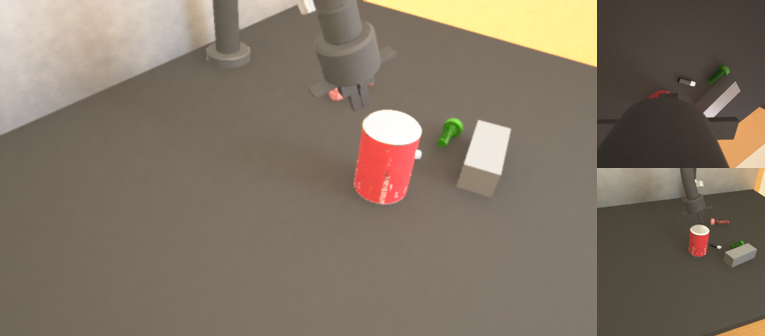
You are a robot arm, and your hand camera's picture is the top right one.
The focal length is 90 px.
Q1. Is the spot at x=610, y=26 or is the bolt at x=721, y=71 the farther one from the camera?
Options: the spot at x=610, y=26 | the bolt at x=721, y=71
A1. the bolt at x=721, y=71

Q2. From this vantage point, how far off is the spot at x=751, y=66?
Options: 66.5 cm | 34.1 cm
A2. 34.1 cm

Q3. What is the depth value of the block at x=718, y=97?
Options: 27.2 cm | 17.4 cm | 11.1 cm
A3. 27.2 cm

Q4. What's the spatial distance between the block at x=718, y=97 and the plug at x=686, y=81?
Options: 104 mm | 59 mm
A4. 104 mm

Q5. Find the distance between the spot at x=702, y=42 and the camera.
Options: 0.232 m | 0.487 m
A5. 0.232 m

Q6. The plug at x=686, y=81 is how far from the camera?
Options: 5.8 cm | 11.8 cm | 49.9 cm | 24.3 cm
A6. 24.3 cm

